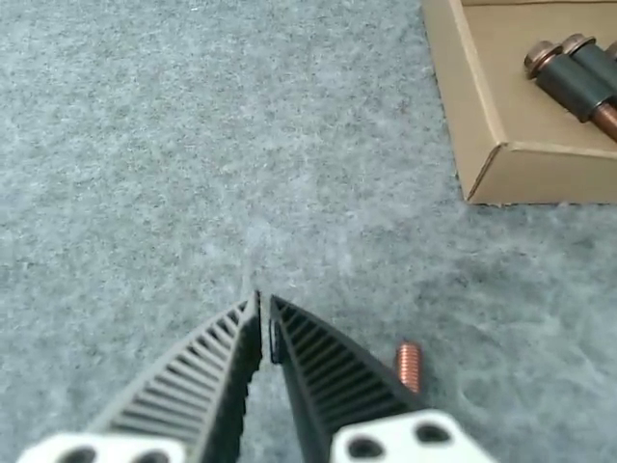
Q: More than 8 cm between the camera and the bolt at pixel (410, 365)?
(A) Yes
(B) No
A: A
Q: Tell me how far into the scene the box at pixel (465, 116) sits, measured from the camera.
(A) 9.3 cm
(B) 2.3 cm
(C) 4.6 cm
(D) 18.8 cm
A: D
Q: Estimate depth: the spot at (546, 340).
(A) 34.3 cm
(B) 16.7 cm
A: B
Q: Tell me how far into the scene the spot at (379, 303) sits, measured from the camera.
(A) 17.2 cm
(B) 29.4 cm
(C) 10.1 cm
A: A
